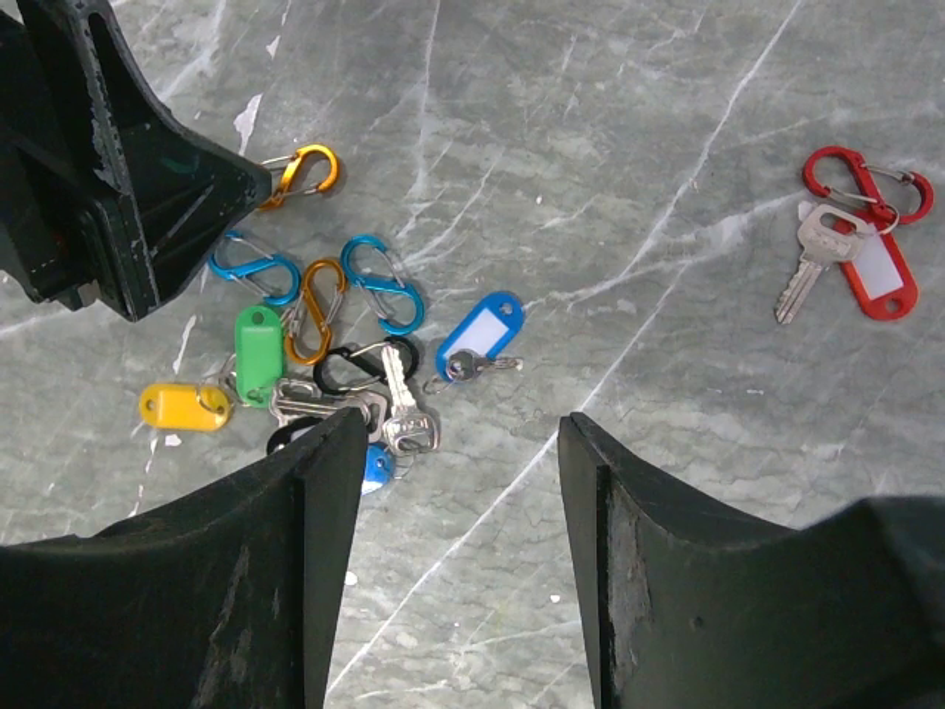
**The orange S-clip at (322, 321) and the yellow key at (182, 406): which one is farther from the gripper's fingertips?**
the yellow key

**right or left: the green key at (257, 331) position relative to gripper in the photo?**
left

